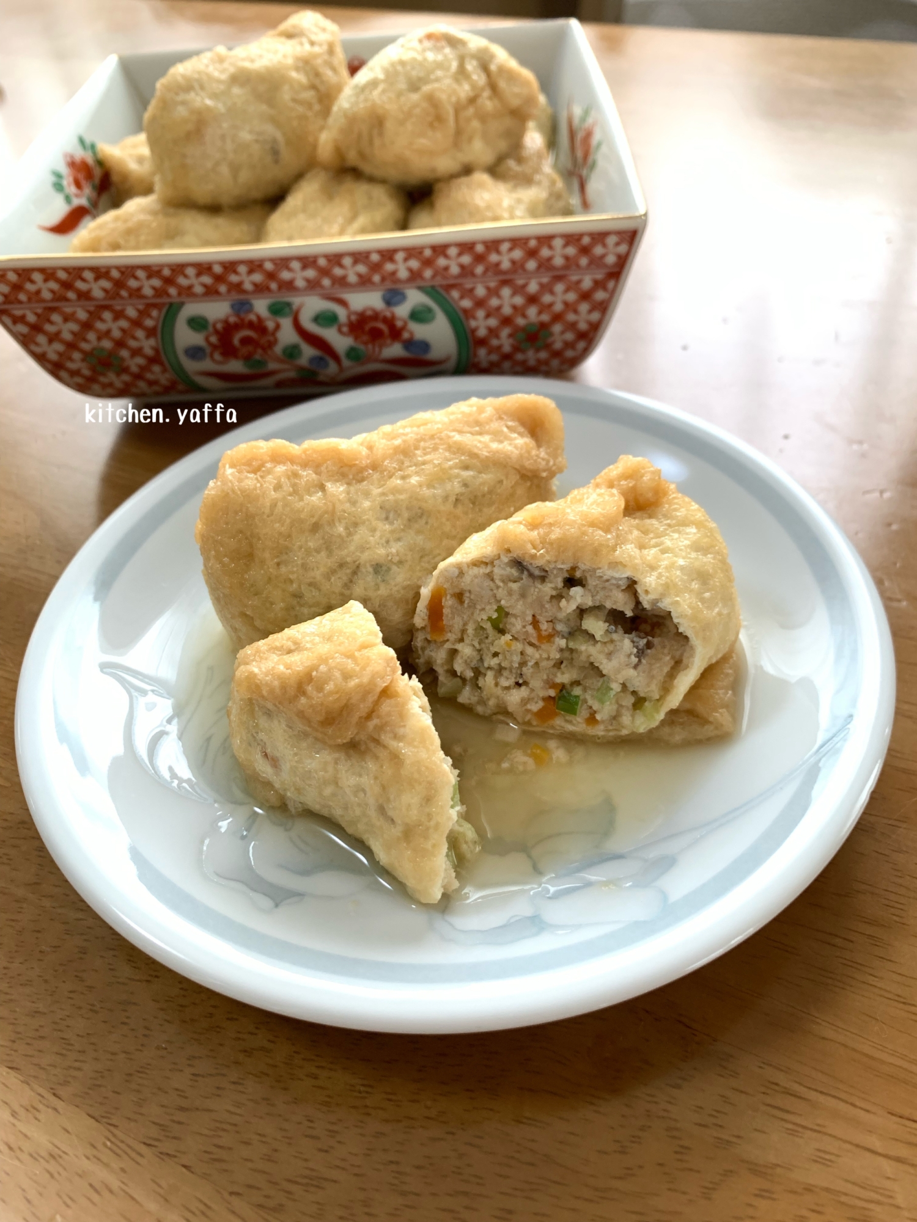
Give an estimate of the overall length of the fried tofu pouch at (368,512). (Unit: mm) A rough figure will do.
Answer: 85
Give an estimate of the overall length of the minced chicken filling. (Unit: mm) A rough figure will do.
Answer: 55
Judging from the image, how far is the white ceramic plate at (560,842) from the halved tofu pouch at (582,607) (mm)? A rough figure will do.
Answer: 51
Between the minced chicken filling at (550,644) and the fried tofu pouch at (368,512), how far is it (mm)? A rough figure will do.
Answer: 50
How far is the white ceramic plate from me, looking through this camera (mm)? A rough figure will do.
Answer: 270
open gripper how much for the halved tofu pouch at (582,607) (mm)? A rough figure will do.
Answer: 70
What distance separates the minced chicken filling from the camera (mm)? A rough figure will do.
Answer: 290
